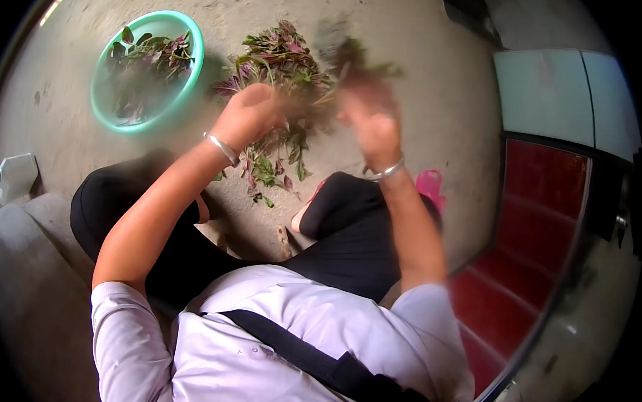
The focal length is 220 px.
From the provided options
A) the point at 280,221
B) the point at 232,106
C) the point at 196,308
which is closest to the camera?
the point at 232,106

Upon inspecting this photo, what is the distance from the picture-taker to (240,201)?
0.636 metres

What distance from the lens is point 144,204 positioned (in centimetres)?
17.6

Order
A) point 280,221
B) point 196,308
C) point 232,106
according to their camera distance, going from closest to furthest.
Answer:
point 232,106
point 196,308
point 280,221

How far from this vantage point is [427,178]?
857 millimetres

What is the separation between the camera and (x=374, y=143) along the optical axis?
0.237m

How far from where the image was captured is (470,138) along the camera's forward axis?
94.7 centimetres

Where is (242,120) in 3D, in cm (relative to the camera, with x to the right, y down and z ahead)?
(-8.6, -8.9, 22.1)

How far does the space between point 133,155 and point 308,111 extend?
574 mm

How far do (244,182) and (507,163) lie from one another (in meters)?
1.624

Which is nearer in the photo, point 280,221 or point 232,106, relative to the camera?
point 232,106

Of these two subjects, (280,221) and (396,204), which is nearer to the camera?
(396,204)

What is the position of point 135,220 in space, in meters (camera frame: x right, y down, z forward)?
(-0.191, 0.020, 0.167)

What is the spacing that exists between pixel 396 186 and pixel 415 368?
210mm

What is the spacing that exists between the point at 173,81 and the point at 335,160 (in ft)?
1.848

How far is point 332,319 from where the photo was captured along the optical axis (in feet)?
0.648

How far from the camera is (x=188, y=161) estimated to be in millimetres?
202

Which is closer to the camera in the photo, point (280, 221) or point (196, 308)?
point (196, 308)

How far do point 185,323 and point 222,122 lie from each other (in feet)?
0.739

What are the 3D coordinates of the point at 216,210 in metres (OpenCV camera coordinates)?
(-0.317, 0.027, 0.620)

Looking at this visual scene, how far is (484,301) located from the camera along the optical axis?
80.9 centimetres

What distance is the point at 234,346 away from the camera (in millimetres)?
146

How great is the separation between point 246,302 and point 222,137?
19.1cm
